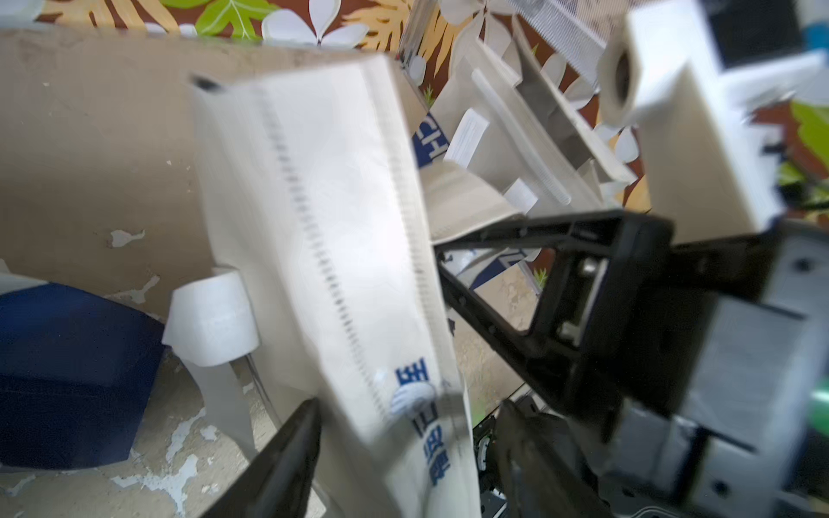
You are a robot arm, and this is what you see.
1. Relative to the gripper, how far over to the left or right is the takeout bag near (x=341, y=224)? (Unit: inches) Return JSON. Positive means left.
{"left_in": 0.7}
